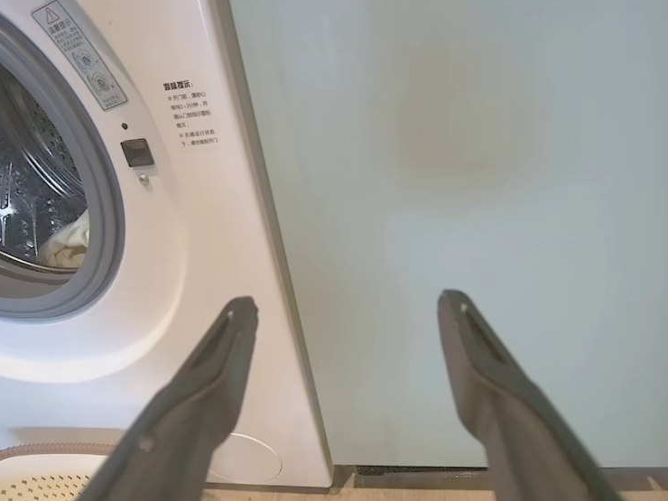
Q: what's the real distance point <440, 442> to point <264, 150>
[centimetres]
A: 37.0
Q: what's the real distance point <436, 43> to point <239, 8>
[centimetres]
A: 12.6
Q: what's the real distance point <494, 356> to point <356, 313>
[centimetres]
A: 31.8
